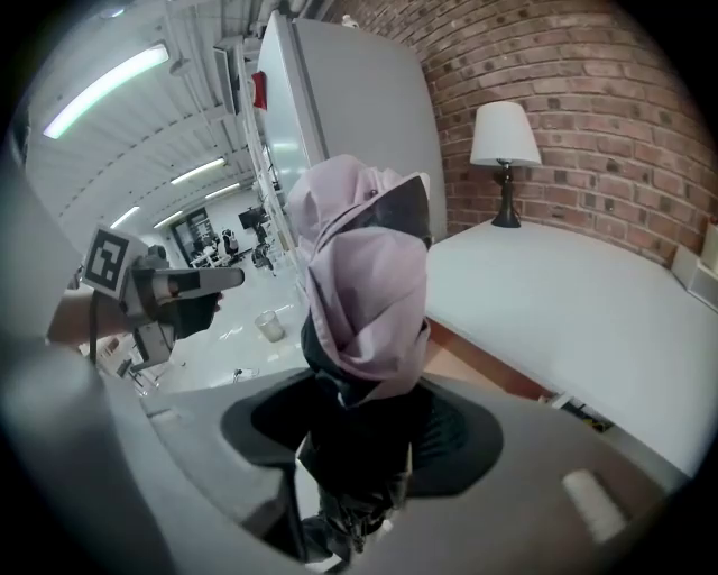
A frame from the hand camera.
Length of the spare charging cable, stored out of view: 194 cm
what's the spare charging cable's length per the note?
194 cm
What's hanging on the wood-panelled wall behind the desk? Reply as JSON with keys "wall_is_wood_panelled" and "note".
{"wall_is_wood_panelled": false, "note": "The wall behind the desk is brick, and nothing is seen hanging on it."}
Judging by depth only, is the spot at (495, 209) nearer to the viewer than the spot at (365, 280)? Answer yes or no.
no
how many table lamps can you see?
just one
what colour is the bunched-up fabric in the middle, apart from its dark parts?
It's a pale pinkish lilac.
